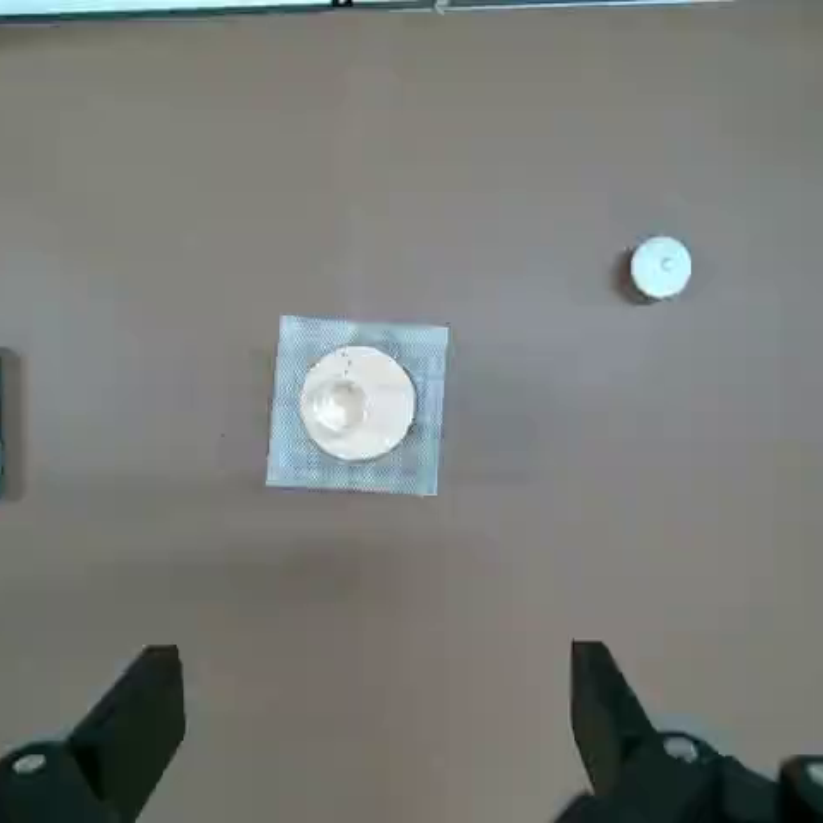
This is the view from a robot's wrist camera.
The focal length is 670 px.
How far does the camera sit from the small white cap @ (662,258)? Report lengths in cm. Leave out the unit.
57.1

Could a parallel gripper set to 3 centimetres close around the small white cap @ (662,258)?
no

